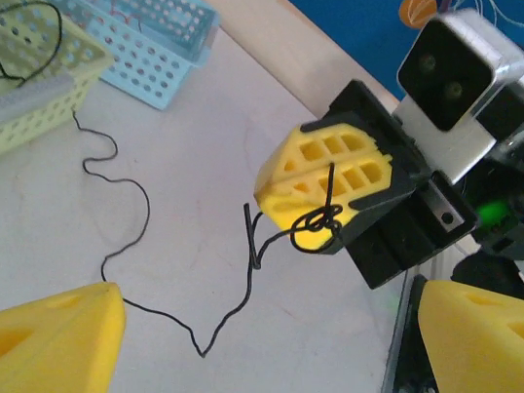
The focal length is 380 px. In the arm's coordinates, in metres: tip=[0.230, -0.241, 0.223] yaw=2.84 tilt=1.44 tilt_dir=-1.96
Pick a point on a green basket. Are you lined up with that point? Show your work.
Green basket: at (25, 34)
Where the gripper would land if lowered straight down: below the image
Error right in the image ≈ -0.181 m
Error up in the image ≈ 0.305 m
Image right, in the arm's axes = (cos(yaw), sin(yaw)) = (cos(2.84), sin(2.84)) = (-0.955, 0.297)
Image up, in the arm's axes = (-sin(yaw), cos(yaw)) = (-0.297, -0.955)
Move = error right × image right + error up × image up = -0.181 × (-0.955, 0.297) + 0.305 × (-0.297, -0.955) = (0.082, -0.345) m
Goal = tip + move = (0.230, -0.241) + (0.082, -0.345) = (0.312, -0.586) m
Length of the move = √(0.082² + (-0.345)²) = 0.355 m
Lined up (within 0.02 m)? 0.355 ≥ 0.02, so no
